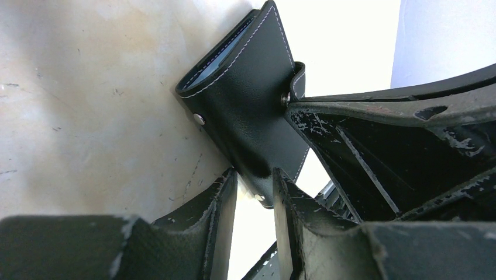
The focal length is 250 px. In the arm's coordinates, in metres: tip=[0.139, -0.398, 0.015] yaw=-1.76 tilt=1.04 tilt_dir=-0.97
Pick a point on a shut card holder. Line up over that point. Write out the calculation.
Shut card holder: pixel (240, 100)
Going straight down, the gripper lands at: (252, 172)
Gap right in the image ≈ -0.017 m
Gap up in the image ≈ 0.044 m
Image right, in the arm's axes = (cos(yaw), sin(yaw)) = (cos(-1.76), sin(-1.76)) = (-0.188, -0.982)
Image up, in the arm's axes = (-sin(yaw), cos(yaw)) = (0.982, -0.188)
Move = gap right × image right + gap up × image up = -0.017 × (-0.188, -0.982) + 0.044 × (0.982, -0.188) = (0.046, 0.008) m
New position = tip + move = (0.139, -0.398) + (0.046, 0.008) = (0.185, -0.390) m
Length of the move = √(0.046² + 0.008²) = 0.047 m
Lined up before the move (within 0.02 m)? 0.047 ≥ 0.02, so no
